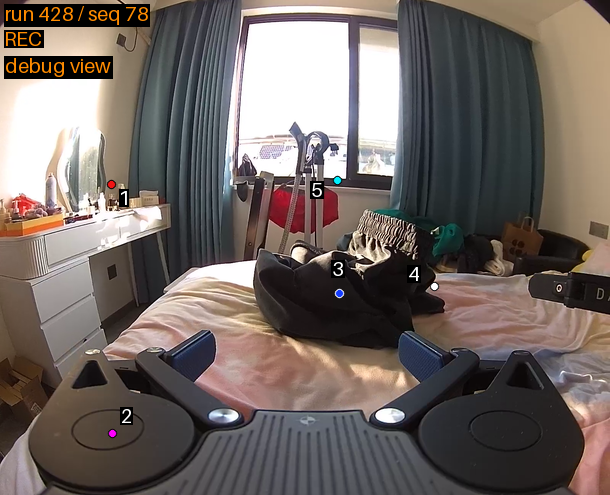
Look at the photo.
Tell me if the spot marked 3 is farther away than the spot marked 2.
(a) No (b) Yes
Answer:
(b) Yes
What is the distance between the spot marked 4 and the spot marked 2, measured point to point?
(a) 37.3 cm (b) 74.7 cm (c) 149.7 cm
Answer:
(b) 74.7 cm
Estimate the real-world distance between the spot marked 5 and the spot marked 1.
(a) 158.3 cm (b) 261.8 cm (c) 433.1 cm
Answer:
(a) 158.3 cm
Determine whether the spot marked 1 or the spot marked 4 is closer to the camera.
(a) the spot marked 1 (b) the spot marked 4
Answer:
(b) the spot marked 4
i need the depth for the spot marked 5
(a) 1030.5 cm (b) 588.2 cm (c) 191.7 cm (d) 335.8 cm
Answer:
(c) 191.7 cm
